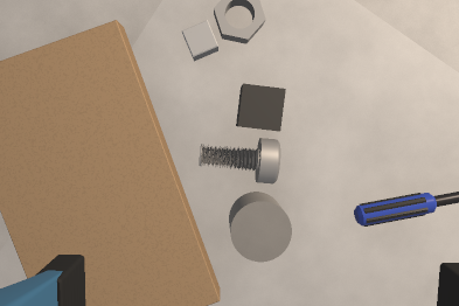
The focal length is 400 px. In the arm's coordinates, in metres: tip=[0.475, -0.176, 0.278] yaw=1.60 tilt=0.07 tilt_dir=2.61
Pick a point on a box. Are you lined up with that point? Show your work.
Box: pixel (88, 173)
Going straight down, the gripper lands at: (232, 179)
Error right in the image: about -0.119 m
Error up in the image: about 0.007 m
Image right, in the arm's axes = (cos(yaw), sin(yaw)) = (cos(1.60), sin(1.60)) = (-0.029, 1.000)
Image up, in the arm's axes = (-sin(yaw), cos(yaw)) = (-1.000, -0.029)
Move = error right * image right + error up * image up = -0.119 * (-0.029, 1.000) + 0.007 * (-1.000, -0.029) = (-0.004, -0.119) m
Target = tip + move = (0.475, -0.176) + (-0.004, -0.119) = (0.471, -0.295) m
Length of the move = sqrt((-0.004)^2 + (-0.119)^2) = 0.119 m
Lined up (within 0.02 m)? 0.119 >= 0.02, so no
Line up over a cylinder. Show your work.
Cylinder: pixel (259, 227)
Going straight down, the gripper lands at: (232, 179)
Error right in the image: about 0.021 m
Error up in the image: about -0.032 m
Image right, in the arm's axes = (cos(yaw), sin(yaw)) = (cos(1.60), sin(1.60)) = (-0.029, 1.000)
Image up, in the arm's axes = (-sin(yaw), cos(yaw)) = (-1.000, -0.029)
Move = error right * image right + error up * image up = 0.021 * (-0.029, 1.000) + (-0.032) * (-1.000, -0.029) = (0.031, 0.022) m
Target = tip + move = (0.475, -0.176) + (0.031, 0.022) = (0.506, -0.154) m
Length of the move = sqrt(0.031^2 + 0.022^2) = 0.038 m
Lined up already (within 0.02 m)? 0.038 >= 0.02, so no
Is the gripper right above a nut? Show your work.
Nut: pixel (243, 1)
Going straight down, the gripper lands at: (232, 179)
Error right in the image: about 0.006 m
Error up in the image: about 0.154 m
Image right, in the arm's axes = (cos(yaw), sin(yaw)) = (cos(1.60), sin(1.60)) = (-0.029, 1.000)
Image up, in the arm's axes = (-sin(yaw), cos(yaw)) = (-1.000, -0.029)
Move = error right * image right + error up * image up = 0.006 * (-0.029, 1.000) + 0.154 * (-1.000, -0.029) = (-0.154, 0.002) m
Target = tip + move = (0.475, -0.176) + (-0.154, 0.002) = (0.321, -0.174) m
Length of the move = sqrt((-0.154)^2 + 0.002^2) = 0.154 m
Lined up (within 0.02 m)? 0.154 >= 0.02, so no
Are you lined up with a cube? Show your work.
Cube: pixel (261, 108)
Going straight down, the gripper lands at: (232, 179)
Error right in the image: about 0.021 m
Error up in the image: about 0.063 m
Image right, in the arm's axes = (cos(yaw), sin(yaw)) = (cos(1.60), sin(1.60)) = (-0.029, 1.000)
Image up, in the arm's axes = (-sin(yaw), cos(yaw)) = (-1.000, -0.029)
Move = error right * image right + error up * image up = 0.021 * (-0.029, 1.000) + 0.063 * (-1.000, -0.029) = (-0.064, 0.019) m
Target = tip + move = (0.475, -0.176) + (-0.064, 0.019) = (0.411, -0.157) m
Length of the move = sqrt((-0.064)^2 + 0.019^2) = 0.067 m
Lined up (within 0.02 m)? 0.067 >= 0.02, so no
